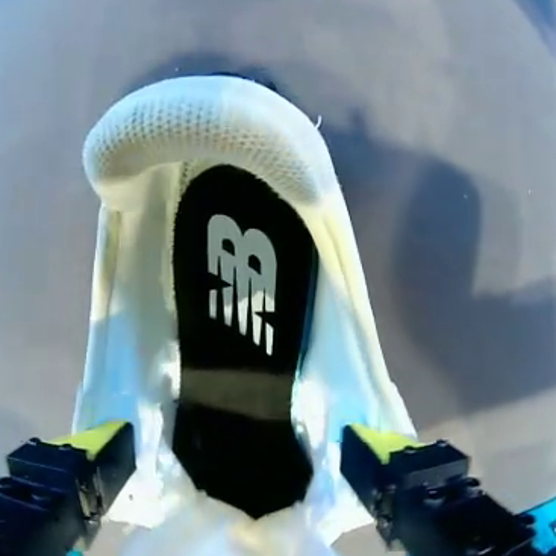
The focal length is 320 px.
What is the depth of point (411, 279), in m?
0.164
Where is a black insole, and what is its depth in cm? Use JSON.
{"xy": [244, 252], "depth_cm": 12.3}
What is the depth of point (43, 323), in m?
0.186
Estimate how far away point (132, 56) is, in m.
0.136
